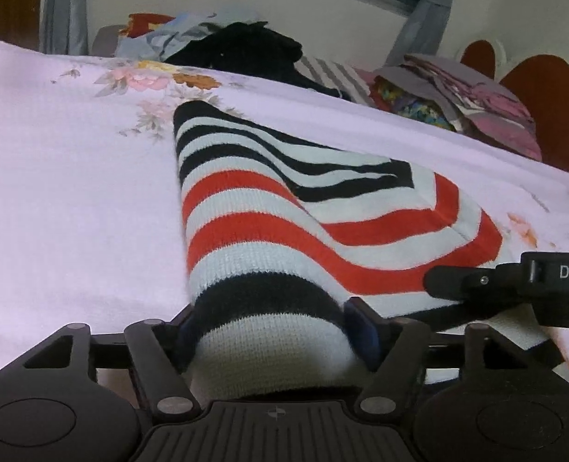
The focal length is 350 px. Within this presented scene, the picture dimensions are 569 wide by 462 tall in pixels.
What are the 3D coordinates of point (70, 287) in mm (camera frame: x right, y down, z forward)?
(-114, 31, 157)

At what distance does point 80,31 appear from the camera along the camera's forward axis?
48.59 inches

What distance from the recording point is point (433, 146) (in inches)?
16.95

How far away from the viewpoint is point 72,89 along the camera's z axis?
0.913 ft

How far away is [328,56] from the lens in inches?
66.79

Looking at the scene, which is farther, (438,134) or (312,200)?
(438,134)

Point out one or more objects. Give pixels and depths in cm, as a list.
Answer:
- striped garment (277,208): 16.0 cm
- bed (46,227): 17.5 cm

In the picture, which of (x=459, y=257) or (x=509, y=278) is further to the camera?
(x=459, y=257)

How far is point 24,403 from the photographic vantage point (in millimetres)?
49

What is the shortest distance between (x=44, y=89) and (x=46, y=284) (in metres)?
0.231

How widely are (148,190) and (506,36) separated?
213.8cm

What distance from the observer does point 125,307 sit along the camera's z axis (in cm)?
16.3

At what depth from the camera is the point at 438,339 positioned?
0.092 meters

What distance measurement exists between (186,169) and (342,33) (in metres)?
1.802

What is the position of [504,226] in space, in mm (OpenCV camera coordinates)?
(264, -4, 354)

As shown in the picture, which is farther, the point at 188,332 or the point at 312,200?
the point at 312,200

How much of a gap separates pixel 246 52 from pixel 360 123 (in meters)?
0.765

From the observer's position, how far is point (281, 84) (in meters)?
0.428
